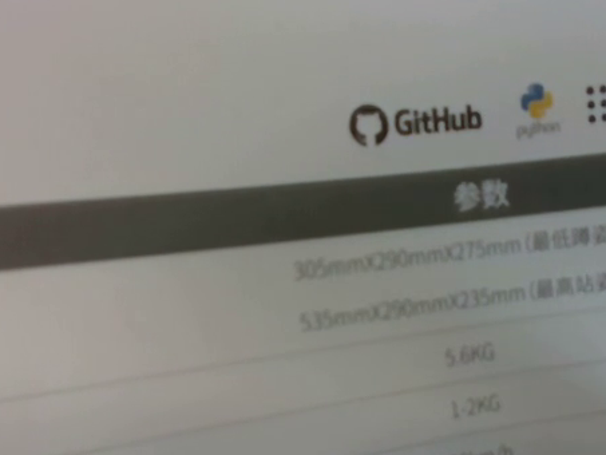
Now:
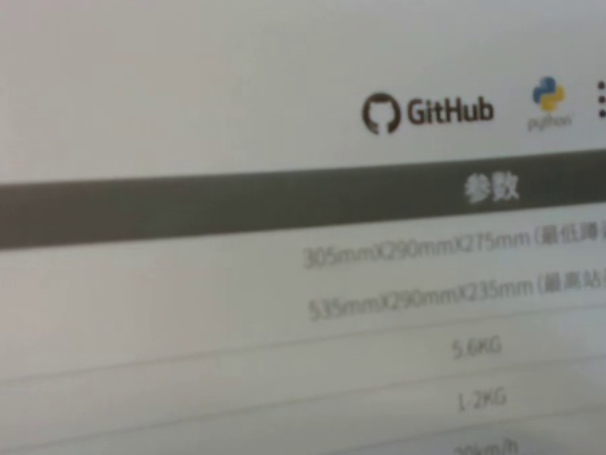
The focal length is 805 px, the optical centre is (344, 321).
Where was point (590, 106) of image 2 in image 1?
[579, 111]
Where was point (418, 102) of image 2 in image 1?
[405, 113]
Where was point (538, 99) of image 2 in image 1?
[526, 106]
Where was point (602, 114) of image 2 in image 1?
[592, 119]
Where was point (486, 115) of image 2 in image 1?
[474, 124]
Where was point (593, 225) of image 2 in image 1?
[584, 230]
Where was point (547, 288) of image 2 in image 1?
[540, 294]
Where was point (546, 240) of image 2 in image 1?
[537, 246]
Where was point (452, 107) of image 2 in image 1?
[440, 117]
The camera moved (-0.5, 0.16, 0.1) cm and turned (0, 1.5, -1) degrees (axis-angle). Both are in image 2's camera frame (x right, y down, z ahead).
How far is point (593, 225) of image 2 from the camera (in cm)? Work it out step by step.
Match in image 1: (584, 230)
Lens distortion: small
Without the rotation = (584, 230) rotated by (0, -1.5, 1) degrees = (563, 235)
Disparity in x = 563 - 593 = -30 px
Pixels from centre = 563 - 344 = 219 px
Depth = (focal length × move right - pixels from centre × move ahead) / disparity = (805 × (-0.5) - 219 × 0.1) / (-30) = (-402.5 - 21.9) / (-30) = -424.4 / (-30) = 14.1 cm
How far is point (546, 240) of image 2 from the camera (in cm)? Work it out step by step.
Match in image 1: (537, 246)
Lens distortion: small
Without the rotation = (537, 246) rotated by (0, -1.5, 1) degrees = (516, 250)
Disparity in x = 516 - 546 = -30 px
Pixels from centre = 516 - 344 = 172 px
Depth = (focal length × move right - pixels from centre × move ahead) / disparity = (805 × (-0.5) - 172 × 0.1) / (-30) = (-402.5 - 17.2) / (-30) = -419.7 / (-30) = 14.0 cm
